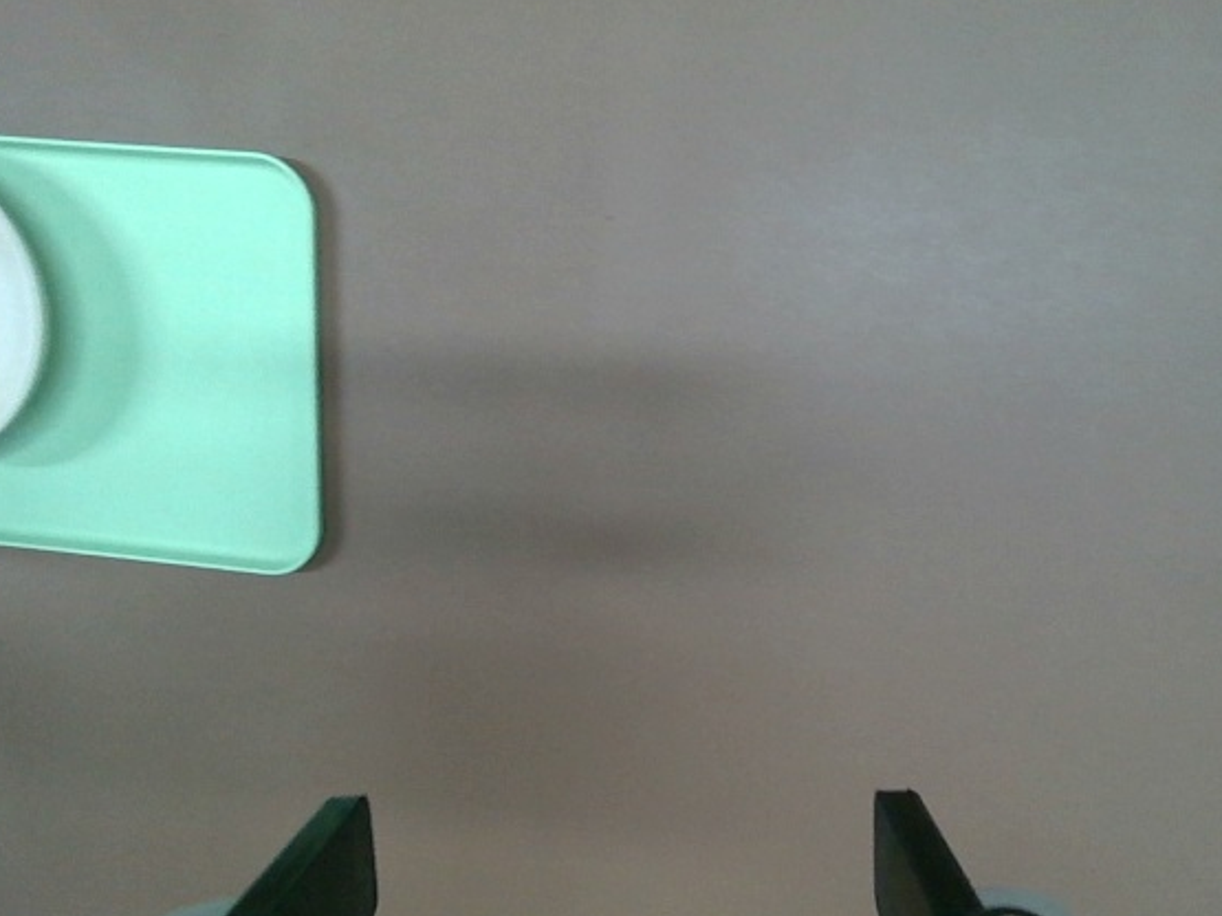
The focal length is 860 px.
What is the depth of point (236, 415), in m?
0.548
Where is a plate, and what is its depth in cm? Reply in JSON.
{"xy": [7, 300], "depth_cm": 54.9}
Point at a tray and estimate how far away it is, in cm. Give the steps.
Pixel: (164, 439)
Opposite edges: (146, 148), (146, 560)
Apparent size = 560 - 148 = 412 px
Real size ≈ 26.6 cm
Depth = focal length × real size / apparent size = 860 × 26.6 / 412 = 55.5 cm
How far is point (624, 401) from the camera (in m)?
0.520
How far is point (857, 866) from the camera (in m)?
0.569
